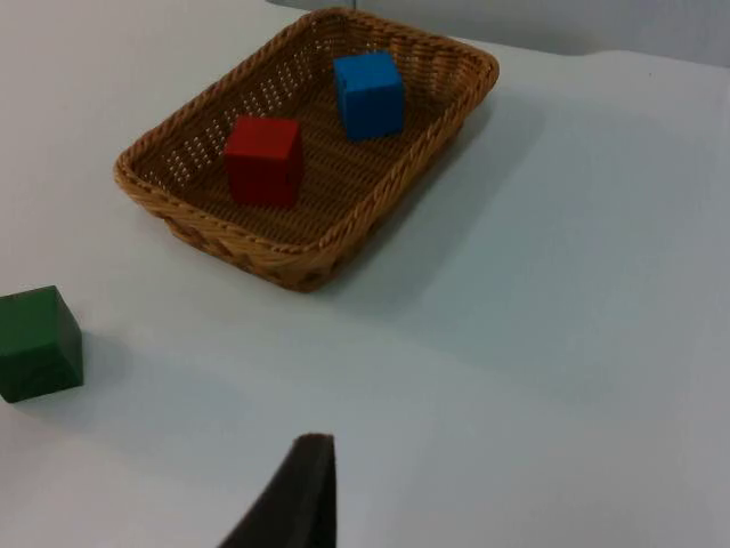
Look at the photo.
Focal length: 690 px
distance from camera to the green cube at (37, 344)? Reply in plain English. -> From the viewpoint of this photo, the green cube at (37, 344) is 0.429 m away.
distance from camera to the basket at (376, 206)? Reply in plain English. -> From the viewpoint of this photo, the basket at (376, 206) is 0.478 m away.
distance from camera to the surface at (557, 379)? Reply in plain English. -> From the viewpoint of this photo, the surface at (557, 379) is 0.455 m away.
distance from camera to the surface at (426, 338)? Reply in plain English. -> From the viewpoint of this photo, the surface at (426, 338) is 0.480 m away.
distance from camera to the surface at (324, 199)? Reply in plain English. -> From the viewpoint of this photo, the surface at (324, 199) is 0.560 m away.
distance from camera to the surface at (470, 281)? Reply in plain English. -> From the viewpoint of this photo, the surface at (470, 281) is 0.513 m away.
